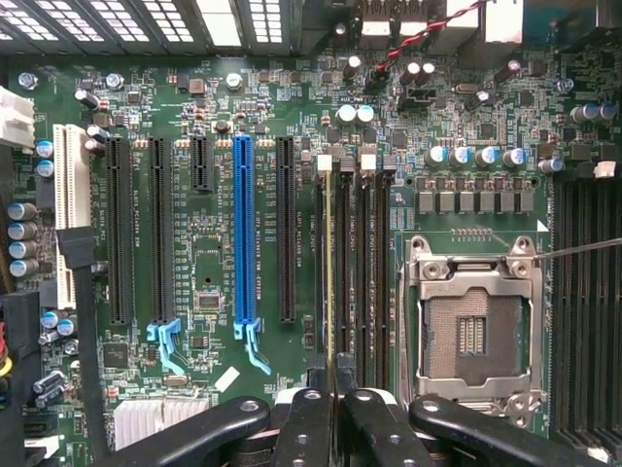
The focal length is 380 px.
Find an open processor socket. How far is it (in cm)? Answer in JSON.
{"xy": [472, 321], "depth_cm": 19.7}
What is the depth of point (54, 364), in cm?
19.2
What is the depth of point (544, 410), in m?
0.20
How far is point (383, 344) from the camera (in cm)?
19.6
